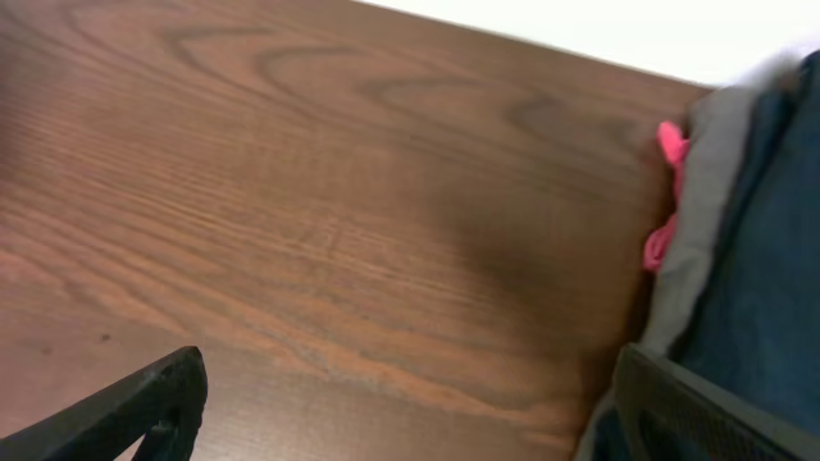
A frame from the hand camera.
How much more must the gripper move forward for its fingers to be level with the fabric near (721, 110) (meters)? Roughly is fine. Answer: Approx. 0.29 meters
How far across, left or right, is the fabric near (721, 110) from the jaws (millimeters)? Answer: Right 265 millimeters
